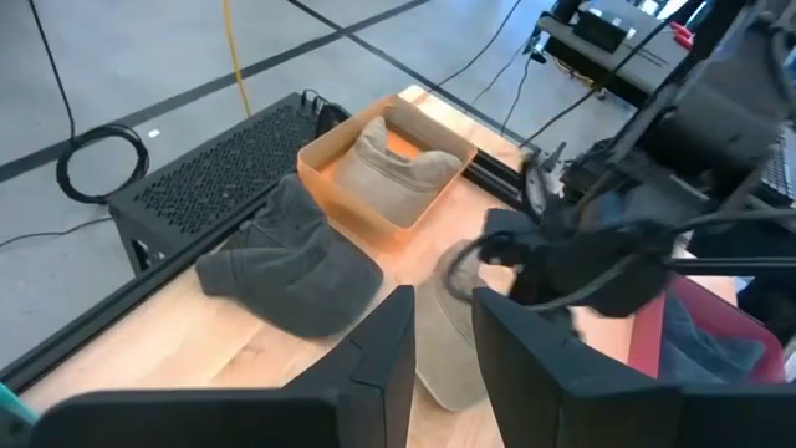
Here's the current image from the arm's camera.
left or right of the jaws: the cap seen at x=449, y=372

right

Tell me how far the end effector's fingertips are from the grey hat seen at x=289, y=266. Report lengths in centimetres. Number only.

36.4

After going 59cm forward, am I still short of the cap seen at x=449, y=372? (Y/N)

N

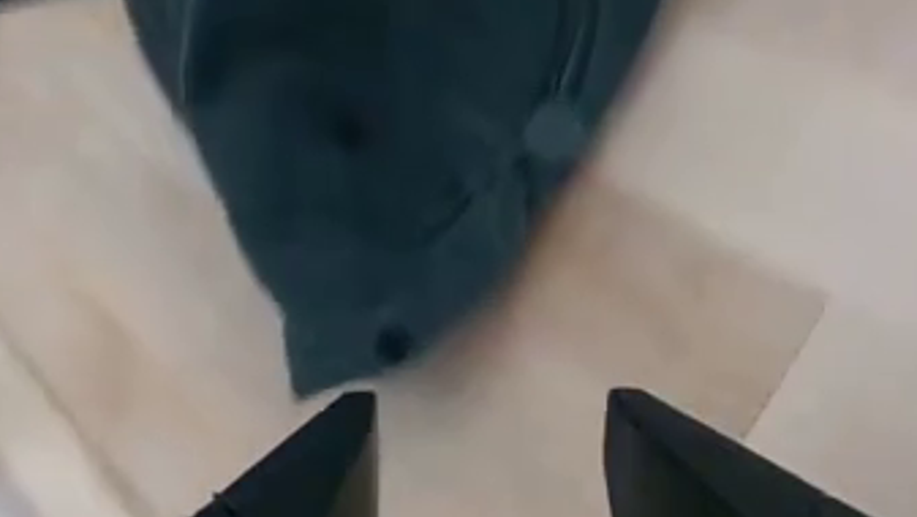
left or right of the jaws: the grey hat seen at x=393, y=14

left

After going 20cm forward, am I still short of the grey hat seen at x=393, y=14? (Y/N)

N

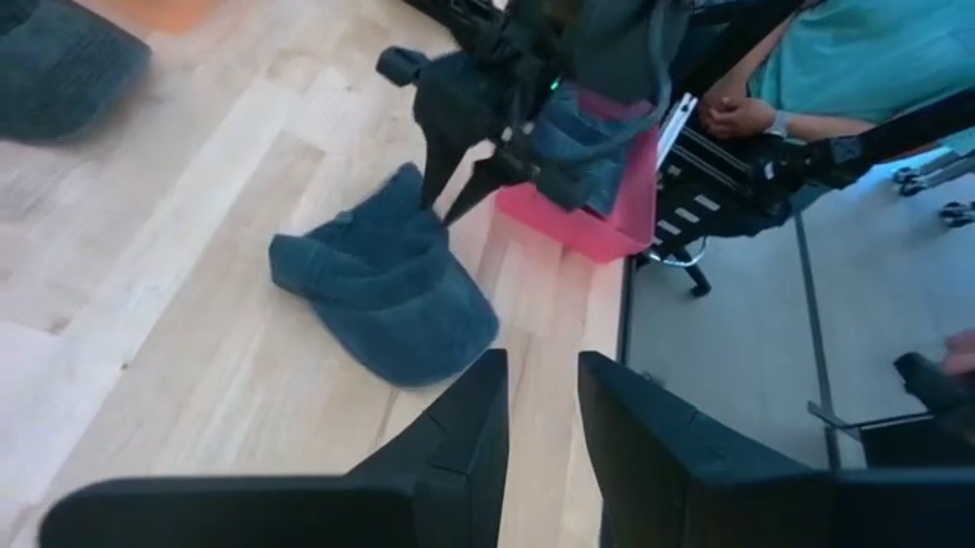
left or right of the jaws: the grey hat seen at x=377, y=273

left

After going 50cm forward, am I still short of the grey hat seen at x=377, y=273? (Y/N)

N

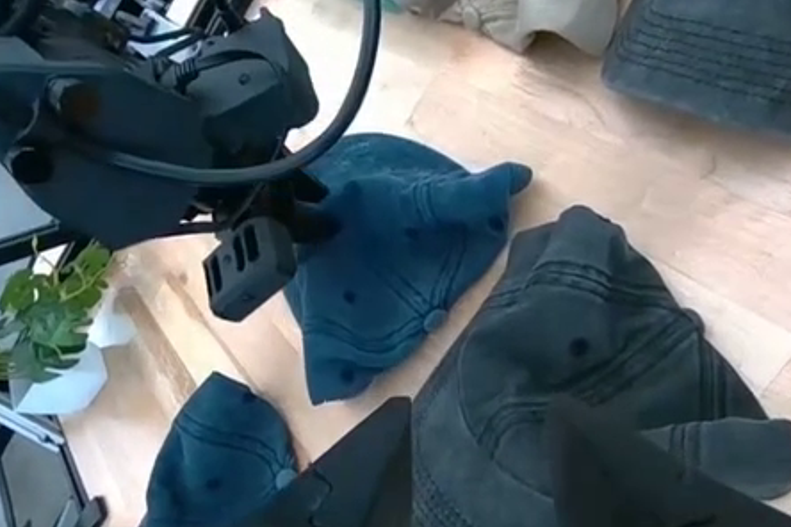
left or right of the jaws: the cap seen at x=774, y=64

right

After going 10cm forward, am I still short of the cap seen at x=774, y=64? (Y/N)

Y

